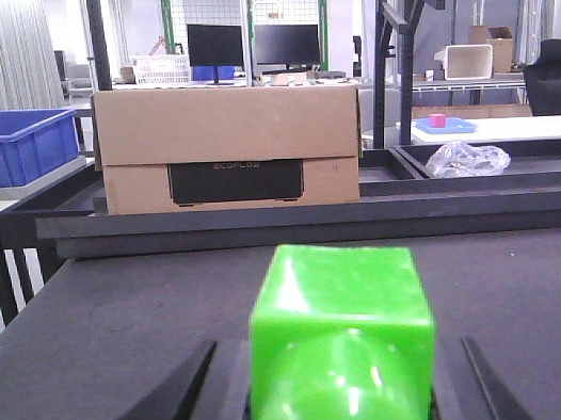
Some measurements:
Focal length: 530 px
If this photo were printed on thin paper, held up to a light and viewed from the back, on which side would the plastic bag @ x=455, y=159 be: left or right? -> Left.
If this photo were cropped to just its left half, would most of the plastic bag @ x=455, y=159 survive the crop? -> No.
